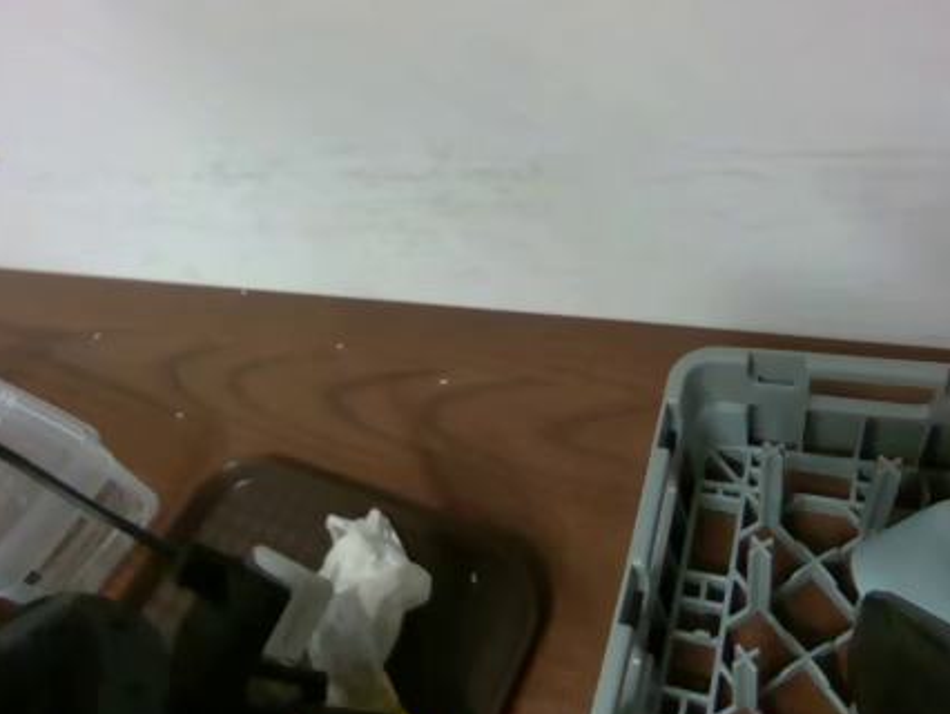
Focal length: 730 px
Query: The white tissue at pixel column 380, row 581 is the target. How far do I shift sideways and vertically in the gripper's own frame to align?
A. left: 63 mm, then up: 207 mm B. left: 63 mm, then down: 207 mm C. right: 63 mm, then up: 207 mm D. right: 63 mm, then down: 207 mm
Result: B. left: 63 mm, then down: 207 mm
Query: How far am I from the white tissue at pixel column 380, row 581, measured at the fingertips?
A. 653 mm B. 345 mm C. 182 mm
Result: B. 345 mm
